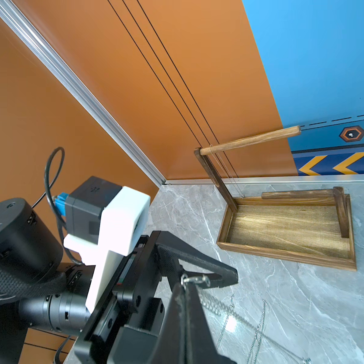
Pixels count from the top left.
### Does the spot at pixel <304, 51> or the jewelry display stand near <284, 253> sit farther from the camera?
the jewelry display stand near <284, 253>

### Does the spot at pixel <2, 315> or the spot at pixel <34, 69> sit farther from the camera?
the spot at pixel <34, 69>

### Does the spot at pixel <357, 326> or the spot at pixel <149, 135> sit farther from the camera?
the spot at pixel <149, 135>

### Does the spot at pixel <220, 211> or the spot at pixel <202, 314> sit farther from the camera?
the spot at pixel <220, 211>

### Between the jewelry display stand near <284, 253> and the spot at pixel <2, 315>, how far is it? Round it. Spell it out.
nineteen inches

